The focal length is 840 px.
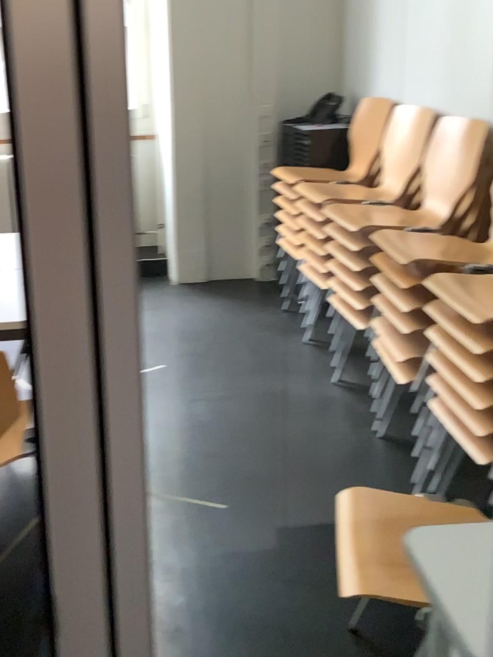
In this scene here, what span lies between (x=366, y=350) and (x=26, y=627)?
1.27 meters

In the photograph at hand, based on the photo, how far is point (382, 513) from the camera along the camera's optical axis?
2.12 meters

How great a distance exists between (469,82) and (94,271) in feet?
9.42

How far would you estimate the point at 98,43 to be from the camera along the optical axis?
648 mm

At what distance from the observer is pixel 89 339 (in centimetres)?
74

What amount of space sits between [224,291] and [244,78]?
2.01 feet

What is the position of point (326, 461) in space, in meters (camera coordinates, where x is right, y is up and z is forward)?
(0.27, -0.44, 2.90)

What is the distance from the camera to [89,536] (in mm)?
805

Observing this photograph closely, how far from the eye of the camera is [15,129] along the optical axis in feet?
2.18

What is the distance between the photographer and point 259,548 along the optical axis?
8.94 ft

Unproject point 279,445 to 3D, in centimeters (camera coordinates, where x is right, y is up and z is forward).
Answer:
(11, -39, 284)

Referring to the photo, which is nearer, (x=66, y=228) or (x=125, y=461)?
(x=66, y=228)

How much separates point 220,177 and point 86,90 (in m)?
1.73

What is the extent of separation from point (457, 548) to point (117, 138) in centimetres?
89

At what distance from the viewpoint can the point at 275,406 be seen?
2.70 metres

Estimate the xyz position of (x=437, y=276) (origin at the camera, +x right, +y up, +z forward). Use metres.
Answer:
(0.56, 0.15, 2.47)

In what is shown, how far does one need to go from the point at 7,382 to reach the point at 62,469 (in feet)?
5.70

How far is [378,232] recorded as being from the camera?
2547 millimetres

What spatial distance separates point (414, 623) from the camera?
230cm
